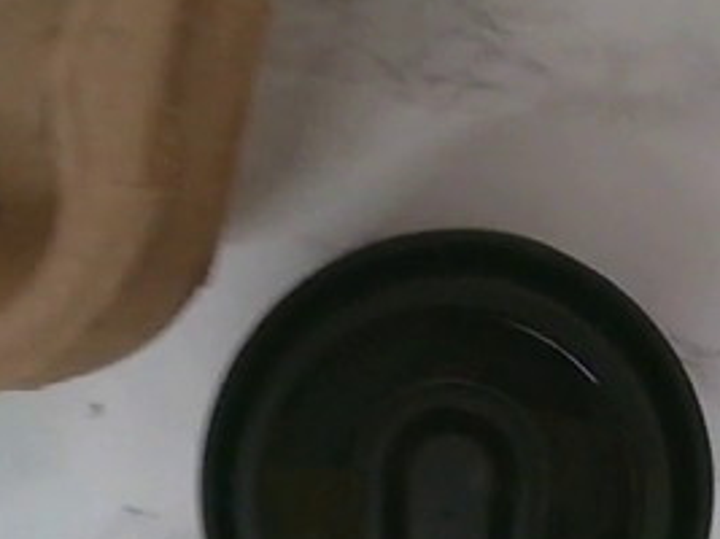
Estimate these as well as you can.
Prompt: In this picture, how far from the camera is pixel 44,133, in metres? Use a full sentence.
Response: Relative to the camera, pixel 44,133 sits at a depth of 0.198 m.

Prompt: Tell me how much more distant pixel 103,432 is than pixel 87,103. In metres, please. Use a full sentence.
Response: The difference in camera distance, pixel 103,432 minus pixel 87,103, is 0.087 m.

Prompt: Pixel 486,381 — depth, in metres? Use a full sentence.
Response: From the viewpoint of this photo, pixel 486,381 is 0.178 m away.

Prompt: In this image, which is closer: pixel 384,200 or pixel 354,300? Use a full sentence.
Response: Between pixel 384,200 and pixel 354,300, the one more in the foreground is pixel 354,300.

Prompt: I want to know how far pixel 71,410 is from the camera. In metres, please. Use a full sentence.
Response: Pixel 71,410 sits 0.243 m from the camera.

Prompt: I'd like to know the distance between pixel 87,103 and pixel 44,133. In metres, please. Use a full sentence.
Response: Measured in 3D, the distance from pixel 87,103 to pixel 44,133 is 0.047 m.

